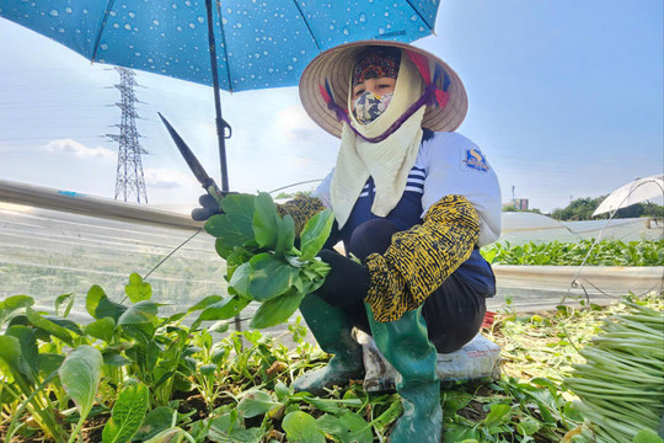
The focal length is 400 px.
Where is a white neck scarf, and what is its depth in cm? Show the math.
Pixel: (380, 153)
Opposite edges: (342, 227), (417, 70)
Size in the image = √((417 − 342)² + (227 − 70)²) = 174 px
True size ≈ 39.8 cm
Distance from the camera = focal length × true size / size in the image = 400 × 39.8 / 174 = 91.5 cm
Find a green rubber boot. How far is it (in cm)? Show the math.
Pixel: (330, 343)
Opposite edges: (319, 297), (333, 385)
Size in the image = √((333 − 319)² + (385 − 297)²) = 89 px
True size ≈ 21.7 cm
Distance from the camera = focal length × true size / size in the image = 400 × 21.7 / 89 = 97.5 cm
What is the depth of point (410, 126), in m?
0.91
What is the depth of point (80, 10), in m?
1.12
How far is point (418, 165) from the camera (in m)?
0.89
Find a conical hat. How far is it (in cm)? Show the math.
Pixel: (341, 78)
Opposite edges: (300, 79), (466, 97)
Size in the image = √((466 − 300)² + (97 − 79)²) = 167 px
True size ≈ 45.2 cm
Distance from the camera = focal length × true size / size in the image = 400 × 45.2 / 167 = 108.3 cm
